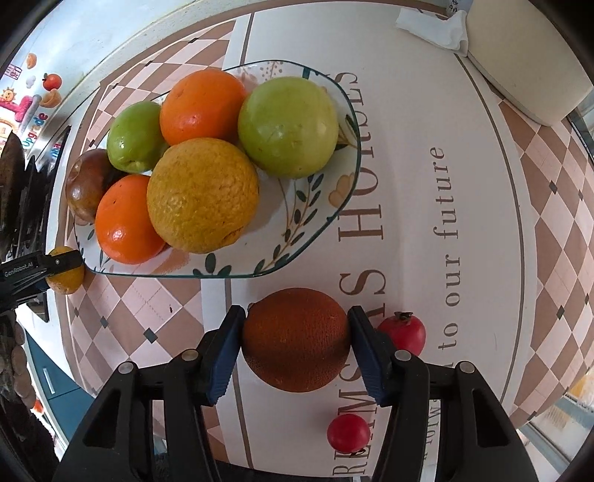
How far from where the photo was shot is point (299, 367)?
0.090 meters

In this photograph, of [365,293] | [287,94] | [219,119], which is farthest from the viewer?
[365,293]

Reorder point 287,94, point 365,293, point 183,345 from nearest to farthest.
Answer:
point 287,94 < point 365,293 < point 183,345

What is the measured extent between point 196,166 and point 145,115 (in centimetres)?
9.3

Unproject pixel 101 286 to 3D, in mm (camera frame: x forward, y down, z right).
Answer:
(178, 37, -208)

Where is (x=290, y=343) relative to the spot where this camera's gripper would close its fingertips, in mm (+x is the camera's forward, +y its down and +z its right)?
(-37, 3, -3)

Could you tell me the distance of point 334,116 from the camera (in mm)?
97

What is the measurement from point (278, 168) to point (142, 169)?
0.392 feet

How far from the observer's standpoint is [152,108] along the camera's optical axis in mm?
120

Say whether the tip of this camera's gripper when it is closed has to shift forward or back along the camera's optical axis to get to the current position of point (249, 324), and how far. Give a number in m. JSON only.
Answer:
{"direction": "back", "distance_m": 0.027}

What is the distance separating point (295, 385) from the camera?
92 millimetres

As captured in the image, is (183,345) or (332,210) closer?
(332,210)

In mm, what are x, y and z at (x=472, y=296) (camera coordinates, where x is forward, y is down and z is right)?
(120, 30, 120)

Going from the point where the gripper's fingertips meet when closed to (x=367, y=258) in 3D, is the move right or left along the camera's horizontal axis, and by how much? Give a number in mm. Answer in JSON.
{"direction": "right", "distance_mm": 43}

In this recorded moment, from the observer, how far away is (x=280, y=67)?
4.95 inches

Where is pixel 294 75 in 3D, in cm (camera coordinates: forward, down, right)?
(12.5, -12.3, -0.1)

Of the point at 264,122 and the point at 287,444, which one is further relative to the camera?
the point at 287,444

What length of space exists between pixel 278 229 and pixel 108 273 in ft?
0.474

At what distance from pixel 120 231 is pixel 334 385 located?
167mm

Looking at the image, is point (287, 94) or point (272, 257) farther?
point (272, 257)

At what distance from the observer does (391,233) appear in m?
0.133

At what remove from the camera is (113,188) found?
11.1 cm

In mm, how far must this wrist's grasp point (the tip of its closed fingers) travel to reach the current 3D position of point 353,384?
64

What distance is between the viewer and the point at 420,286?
0.128 m

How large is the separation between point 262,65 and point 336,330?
0.596 ft

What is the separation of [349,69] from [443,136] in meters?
0.096

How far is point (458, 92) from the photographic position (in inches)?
4.93
